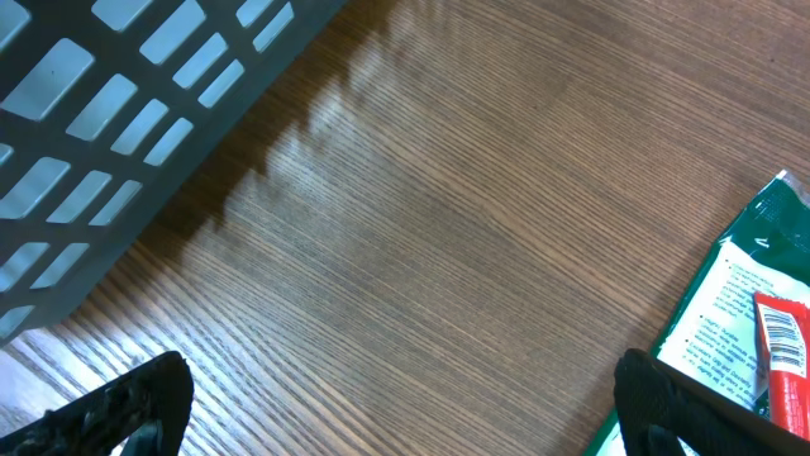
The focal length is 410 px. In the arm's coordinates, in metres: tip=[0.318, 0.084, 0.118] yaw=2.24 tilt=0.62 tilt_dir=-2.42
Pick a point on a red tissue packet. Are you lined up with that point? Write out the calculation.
Red tissue packet: at (782, 323)
Spot straight below the gripper: (413, 328)
Error right in the picture ≈ 0.179 m
Error up in the picture ≈ 0.005 m
Picture right, in the arm's axes = (cos(yaw), sin(yaw)) = (cos(2.24), sin(2.24)) = (-0.620, 0.784)
Picture up, in the arm's axes = (-sin(yaw), cos(yaw)) = (-0.784, -0.620)
Move = error right * picture right + error up * picture up = 0.179 * (-0.620, 0.784) + 0.005 * (-0.784, -0.620) = (-0.115, 0.137) m
Target = tip + move = (0.318, 0.084) + (-0.115, 0.137) = (0.203, 0.221) m
Distance to move = sqrt((-0.115)^2 + 0.137^2) = 0.179 m
Lined up (within 0.02 m)? 0.179 >= 0.02, so no
